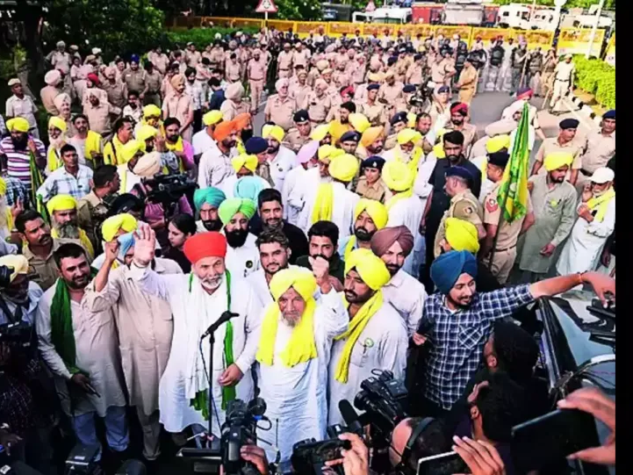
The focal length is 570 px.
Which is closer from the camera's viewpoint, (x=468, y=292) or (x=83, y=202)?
(x=468, y=292)

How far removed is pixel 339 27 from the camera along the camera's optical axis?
5.68 metres

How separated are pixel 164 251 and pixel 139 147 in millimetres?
1231

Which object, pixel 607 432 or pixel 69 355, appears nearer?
pixel 607 432

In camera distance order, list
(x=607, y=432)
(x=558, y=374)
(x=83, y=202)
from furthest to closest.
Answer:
(x=83, y=202) → (x=558, y=374) → (x=607, y=432)

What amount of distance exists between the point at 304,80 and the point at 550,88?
310cm

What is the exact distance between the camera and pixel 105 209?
3386 millimetres

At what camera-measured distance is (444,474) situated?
1.98 m

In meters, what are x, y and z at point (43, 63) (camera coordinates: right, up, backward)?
(-2.05, 1.31, -4.18)

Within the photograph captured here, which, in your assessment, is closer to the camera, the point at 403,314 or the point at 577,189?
the point at 403,314

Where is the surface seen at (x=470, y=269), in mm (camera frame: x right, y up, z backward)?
(697, -148, -2662)

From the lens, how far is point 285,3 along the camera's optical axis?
5551 mm

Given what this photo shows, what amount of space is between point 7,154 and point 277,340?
9.25ft

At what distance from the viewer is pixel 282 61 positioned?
6.82 metres

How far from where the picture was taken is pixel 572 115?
496 centimetres

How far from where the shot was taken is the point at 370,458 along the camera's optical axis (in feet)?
7.35

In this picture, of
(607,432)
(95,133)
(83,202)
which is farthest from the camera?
(95,133)

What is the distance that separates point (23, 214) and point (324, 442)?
1946 mm

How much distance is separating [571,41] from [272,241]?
118 inches

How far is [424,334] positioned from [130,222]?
1478 millimetres

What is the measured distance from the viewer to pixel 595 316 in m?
2.55

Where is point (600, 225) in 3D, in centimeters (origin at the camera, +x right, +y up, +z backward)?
(165, 7, -345)

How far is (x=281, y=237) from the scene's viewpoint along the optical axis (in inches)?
107
